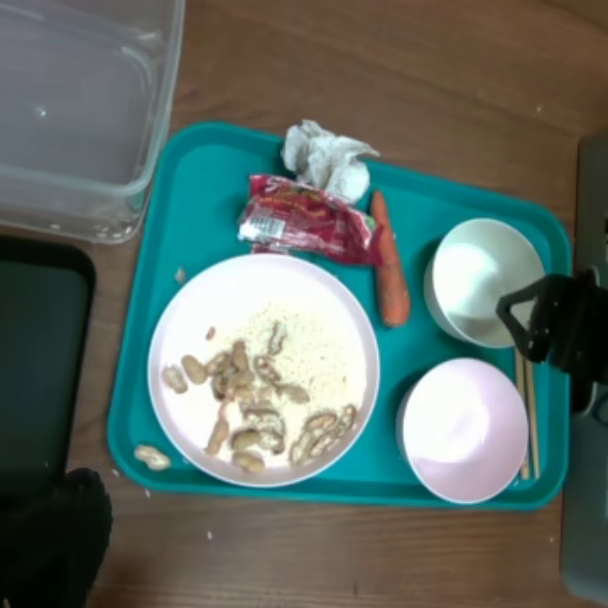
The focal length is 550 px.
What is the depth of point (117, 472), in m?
0.411
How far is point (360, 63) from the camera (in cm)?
55.0
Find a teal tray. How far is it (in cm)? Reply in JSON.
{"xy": [218, 152], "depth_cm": 47.9}
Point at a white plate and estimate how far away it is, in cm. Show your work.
Location: (218, 298)
Edge pixels: (181, 453), (345, 288)
Size in the image = √((345 - 181)² + (453 - 288)²) = 233 px
Actual size ≈ 18.6 cm
Depth = focal length × actual size / size in the image = 550 × 18.6 / 233 = 43.9 cm
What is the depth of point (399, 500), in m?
0.466
